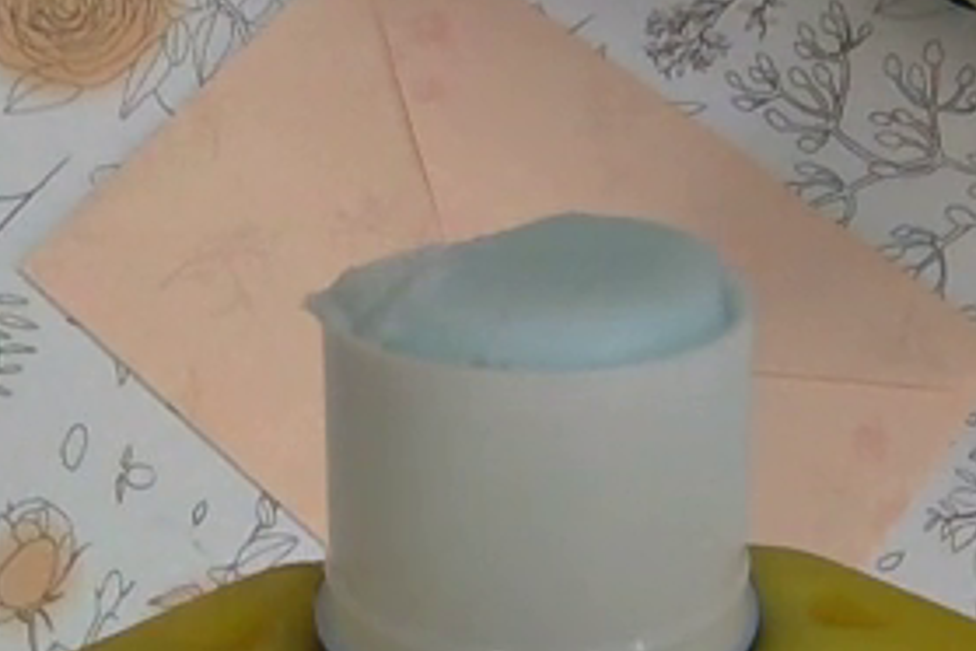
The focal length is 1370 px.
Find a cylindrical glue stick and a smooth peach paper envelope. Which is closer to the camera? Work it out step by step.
Cylindrical glue stick: pixel (536, 607), depth: about 6.5 cm
Smooth peach paper envelope: pixel (411, 106), depth: about 28.3 cm
Comparison: 6.5 < 28.3
Closer to the camera: cylindrical glue stick
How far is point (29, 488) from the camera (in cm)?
25.3
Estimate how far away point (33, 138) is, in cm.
28.3
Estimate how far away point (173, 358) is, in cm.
26.2
